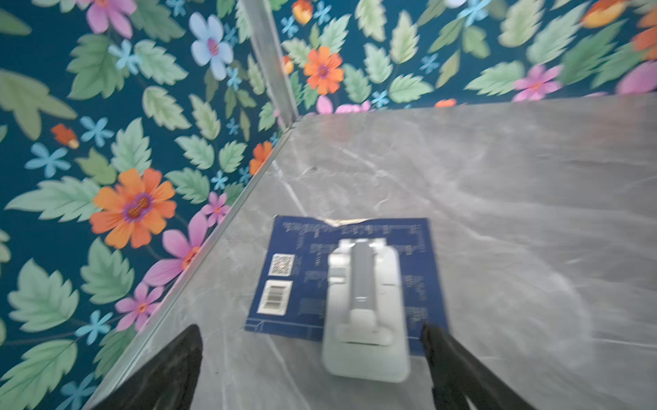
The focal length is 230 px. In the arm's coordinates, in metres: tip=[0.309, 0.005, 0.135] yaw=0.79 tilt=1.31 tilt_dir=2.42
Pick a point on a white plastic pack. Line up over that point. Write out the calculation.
White plastic pack: pixel (366, 319)
Spot straight below the gripper: (348, 402)
Error right in the image ≈ 0.023 m
Error up in the image ≈ 0.042 m
Image right, in the arm's axes = (cos(yaw), sin(yaw)) = (cos(0.79), sin(0.79)) = (0.704, 0.710)
Image up, in the arm's axes = (-sin(yaw), cos(yaw)) = (-0.710, 0.704)
Move = error right × image right + error up × image up = 0.023 × (0.704, 0.710) + 0.042 × (-0.710, 0.704) = (-0.014, 0.046) m
Goal = tip + move = (0.309, 0.005) + (-0.014, 0.046) = (0.295, 0.051) m
Distance to move = √((-0.014)² + 0.046²) = 0.048 m
Lined up before moving (within 0.02 m)? 0.048 ≥ 0.02, so no
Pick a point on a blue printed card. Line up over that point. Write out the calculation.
Blue printed card: pixel (295, 277)
Spot straight below the gripper: (348, 402)
Error right in the image ≈ -0.044 m
Error up in the image ≈ 0.100 m
Image right, in the arm's axes = (cos(yaw), sin(yaw)) = (cos(0.79), sin(0.79)) = (0.704, 0.710)
Image up, in the arm's axes = (-sin(yaw), cos(yaw)) = (-0.710, 0.704)
Move = error right × image right + error up × image up = -0.044 × (0.704, 0.710) + 0.100 × (-0.710, 0.704) = (-0.102, 0.039) m
Goal = tip + move = (0.309, 0.005) + (-0.102, 0.039) = (0.207, 0.044) m
Distance to move = √((-0.102)² + 0.039²) = 0.109 m
Lined up before moving (within 0.02 m)? 0.109 ≥ 0.02, so no
